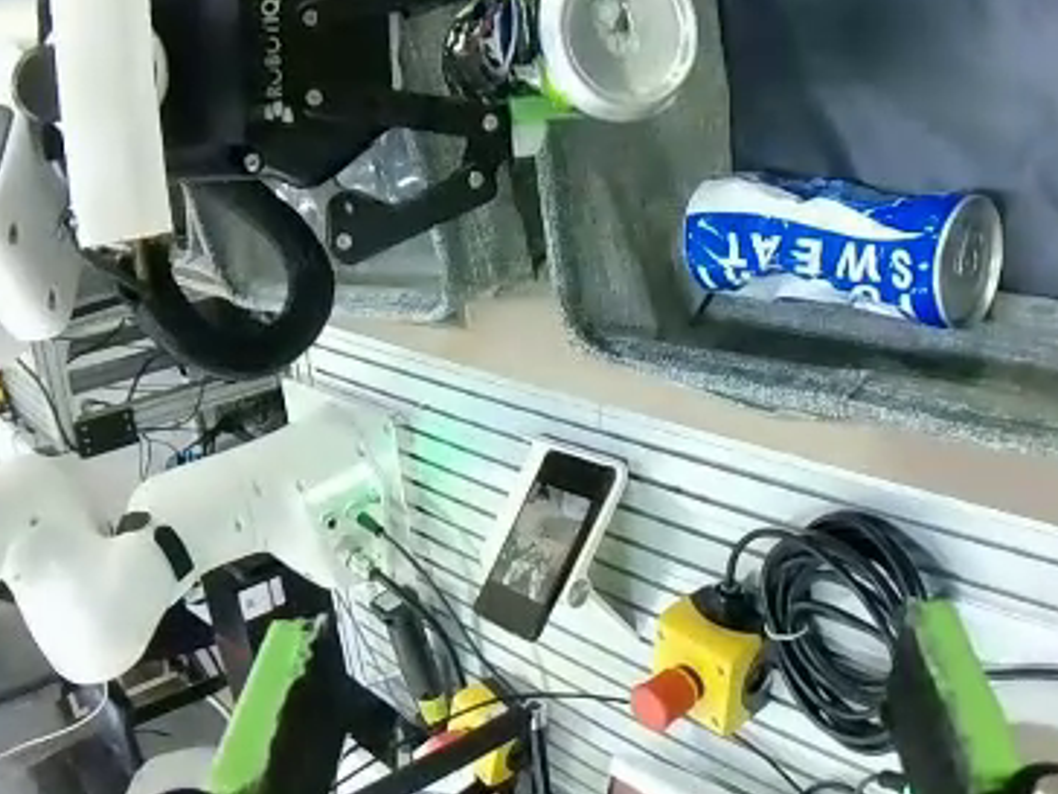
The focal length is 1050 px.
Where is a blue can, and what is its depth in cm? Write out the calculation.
Position in the image: (765, 237)
Endpoints: (683, 236), (1002, 264)
Size in pixels = √((1002 − 683)² + (264 − 236)²) = 320 px
True size ≈ 13.3 cm
Depth = focal length × true size / size in pixels = 1050 × 13.3 / 320 = 43.6 cm
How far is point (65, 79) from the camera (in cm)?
22.5
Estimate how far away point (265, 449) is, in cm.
104.4
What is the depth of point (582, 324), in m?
0.47
